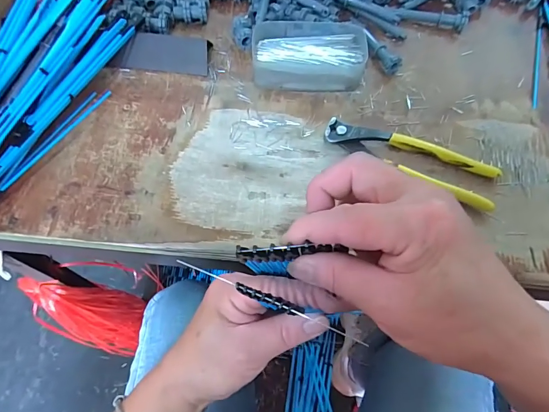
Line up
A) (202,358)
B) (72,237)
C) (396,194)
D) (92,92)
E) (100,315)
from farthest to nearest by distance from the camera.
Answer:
1. (100,315)
2. (92,92)
3. (72,237)
4. (202,358)
5. (396,194)

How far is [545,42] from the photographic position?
0.45 metres

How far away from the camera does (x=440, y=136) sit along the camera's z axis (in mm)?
376

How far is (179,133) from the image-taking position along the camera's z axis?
37.3 cm

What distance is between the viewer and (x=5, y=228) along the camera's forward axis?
0.32 meters

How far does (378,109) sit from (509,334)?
0.954ft

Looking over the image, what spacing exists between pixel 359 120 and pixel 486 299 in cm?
27.3

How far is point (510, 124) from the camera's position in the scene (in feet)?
1.27

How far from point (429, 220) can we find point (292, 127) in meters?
0.25

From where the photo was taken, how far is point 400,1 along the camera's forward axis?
0.47 m

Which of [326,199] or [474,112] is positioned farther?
[474,112]

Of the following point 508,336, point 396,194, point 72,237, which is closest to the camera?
point 508,336

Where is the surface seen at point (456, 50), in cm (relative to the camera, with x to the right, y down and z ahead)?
(21.7, -18.6, 44.1)

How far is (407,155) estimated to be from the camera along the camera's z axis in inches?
14.46

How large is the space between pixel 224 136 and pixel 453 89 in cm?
25.8

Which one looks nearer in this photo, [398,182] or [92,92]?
[398,182]

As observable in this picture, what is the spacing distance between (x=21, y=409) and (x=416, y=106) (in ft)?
3.88

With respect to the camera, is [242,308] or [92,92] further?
[92,92]

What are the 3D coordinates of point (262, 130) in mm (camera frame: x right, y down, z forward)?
(-13, -77, 377)

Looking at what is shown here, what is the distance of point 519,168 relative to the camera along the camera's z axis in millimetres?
364

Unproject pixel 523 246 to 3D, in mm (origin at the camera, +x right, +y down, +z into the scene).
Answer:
(220, 36, 326)

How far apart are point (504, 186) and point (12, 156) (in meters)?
0.46

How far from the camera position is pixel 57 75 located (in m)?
0.35
